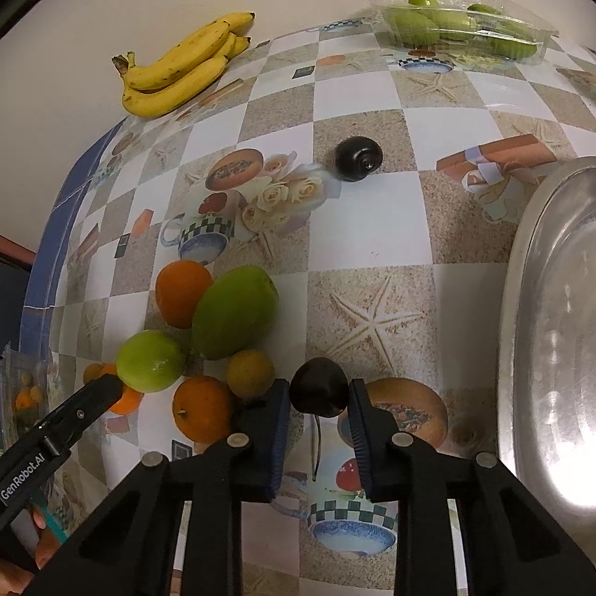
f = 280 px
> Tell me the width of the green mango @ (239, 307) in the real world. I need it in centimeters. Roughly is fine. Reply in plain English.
The green mango @ (239, 307) is roughly 3 centimeters across.
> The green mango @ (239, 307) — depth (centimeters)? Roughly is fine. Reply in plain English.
The range from the camera to the green mango @ (239, 307) is 13 centimeters.
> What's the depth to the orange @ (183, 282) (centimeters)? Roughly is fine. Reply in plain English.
In camera coordinates, the orange @ (183, 282) has a depth of 14 centimeters.
